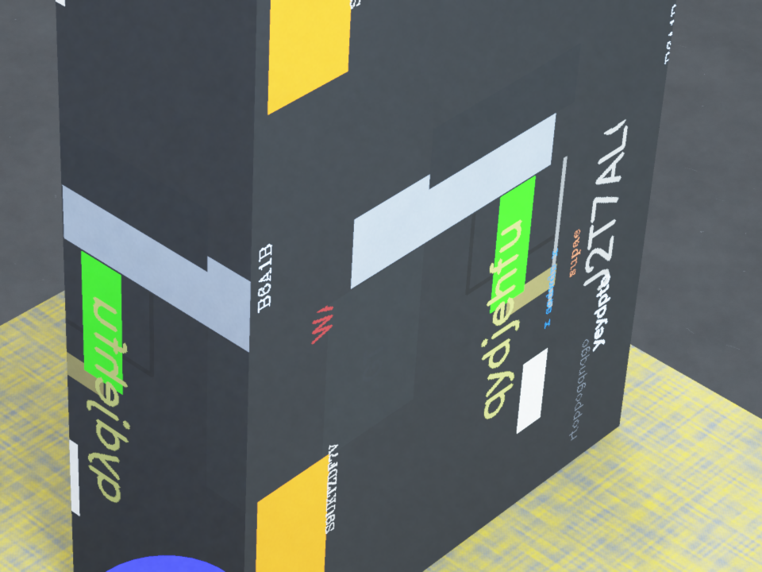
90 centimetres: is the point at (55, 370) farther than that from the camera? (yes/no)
No.

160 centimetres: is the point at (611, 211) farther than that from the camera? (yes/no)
No.

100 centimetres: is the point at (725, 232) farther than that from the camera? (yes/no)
Yes.

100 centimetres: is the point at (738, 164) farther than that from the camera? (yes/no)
Yes.

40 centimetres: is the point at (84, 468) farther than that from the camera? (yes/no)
Yes.

